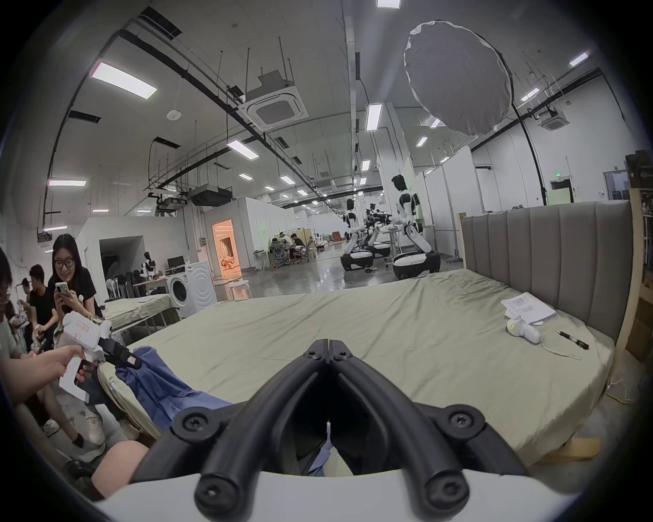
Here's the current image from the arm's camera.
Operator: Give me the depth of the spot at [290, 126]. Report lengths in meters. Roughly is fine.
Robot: 6.3 metres
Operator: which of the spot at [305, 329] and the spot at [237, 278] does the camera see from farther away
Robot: The spot at [237, 278]
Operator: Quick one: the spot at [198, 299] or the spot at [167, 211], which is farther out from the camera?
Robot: The spot at [167, 211]
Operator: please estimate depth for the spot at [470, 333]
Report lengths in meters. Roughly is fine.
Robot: 0.5 metres
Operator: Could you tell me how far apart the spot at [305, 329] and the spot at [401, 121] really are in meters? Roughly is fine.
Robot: 8.6 metres
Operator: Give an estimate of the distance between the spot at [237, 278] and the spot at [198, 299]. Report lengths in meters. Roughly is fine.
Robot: 4.0 metres
